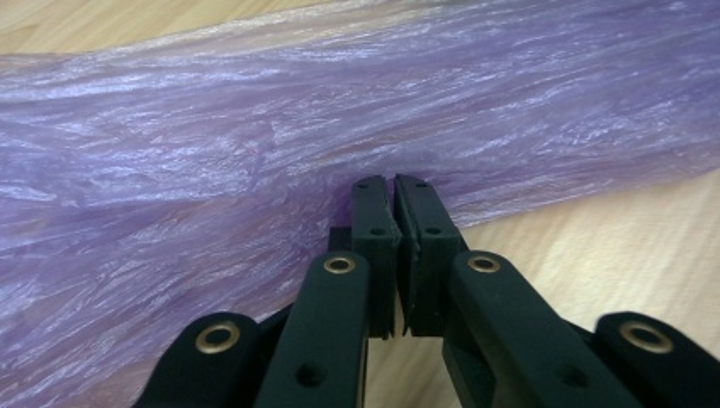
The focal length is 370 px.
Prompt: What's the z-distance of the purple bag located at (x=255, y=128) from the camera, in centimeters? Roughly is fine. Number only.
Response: 12

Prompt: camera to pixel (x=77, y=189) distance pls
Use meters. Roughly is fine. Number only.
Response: 0.11

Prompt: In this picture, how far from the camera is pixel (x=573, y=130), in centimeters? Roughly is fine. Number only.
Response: 11

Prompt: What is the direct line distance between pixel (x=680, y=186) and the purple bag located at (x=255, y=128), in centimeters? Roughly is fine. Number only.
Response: 13

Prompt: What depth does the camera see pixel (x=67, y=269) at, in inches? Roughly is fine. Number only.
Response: 4

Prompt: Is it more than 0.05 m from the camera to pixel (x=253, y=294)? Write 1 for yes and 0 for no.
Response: 1

